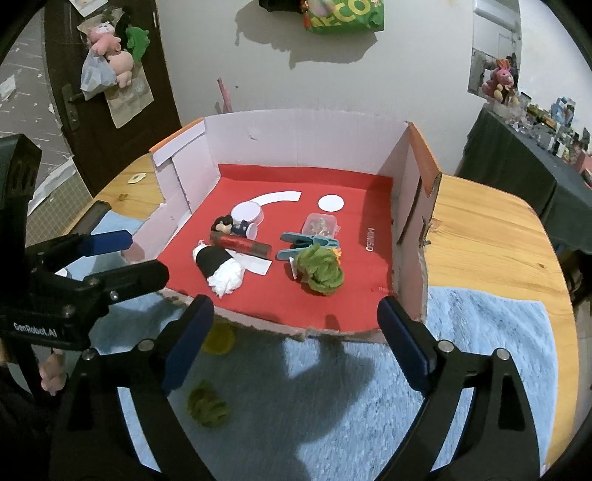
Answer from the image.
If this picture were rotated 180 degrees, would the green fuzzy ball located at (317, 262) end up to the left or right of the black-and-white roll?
Left
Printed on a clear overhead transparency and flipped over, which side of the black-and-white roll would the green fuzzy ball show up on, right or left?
Left
